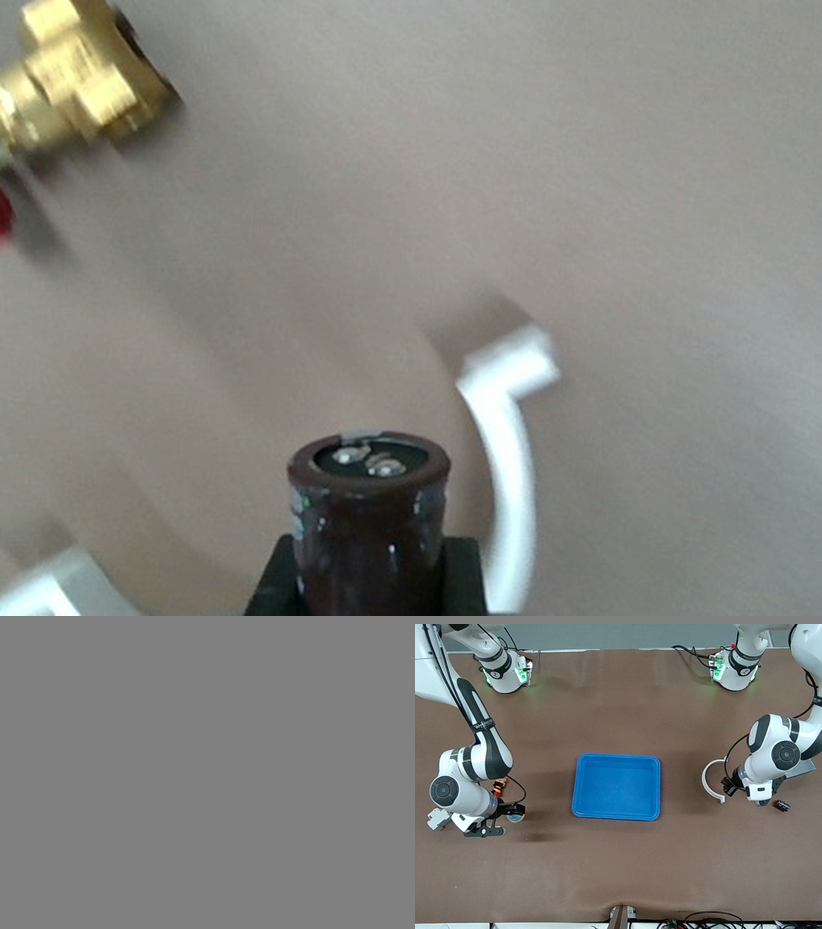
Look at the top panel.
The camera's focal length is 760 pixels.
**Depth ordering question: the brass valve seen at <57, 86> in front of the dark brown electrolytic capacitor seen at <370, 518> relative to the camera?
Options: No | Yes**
No

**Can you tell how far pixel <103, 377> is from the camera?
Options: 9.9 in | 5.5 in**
9.9 in

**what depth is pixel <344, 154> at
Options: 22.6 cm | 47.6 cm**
22.6 cm

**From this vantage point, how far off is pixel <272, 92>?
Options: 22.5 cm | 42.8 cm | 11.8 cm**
22.5 cm

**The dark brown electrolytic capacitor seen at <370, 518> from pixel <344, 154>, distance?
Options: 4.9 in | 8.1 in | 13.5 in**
4.9 in

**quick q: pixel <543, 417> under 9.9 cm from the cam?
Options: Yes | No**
No

